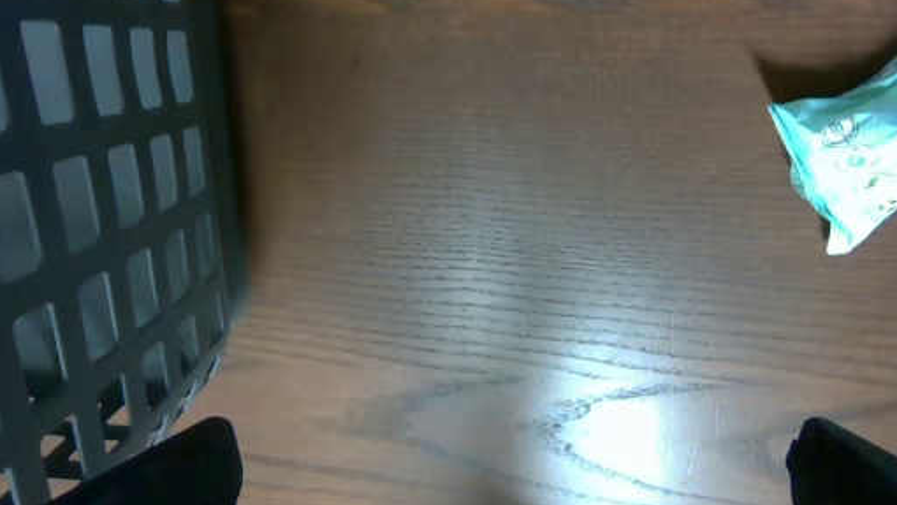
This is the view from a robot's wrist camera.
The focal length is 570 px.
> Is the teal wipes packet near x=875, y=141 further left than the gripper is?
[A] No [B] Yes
[A] No
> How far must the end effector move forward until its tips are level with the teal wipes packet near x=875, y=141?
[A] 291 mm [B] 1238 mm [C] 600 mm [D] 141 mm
[D] 141 mm
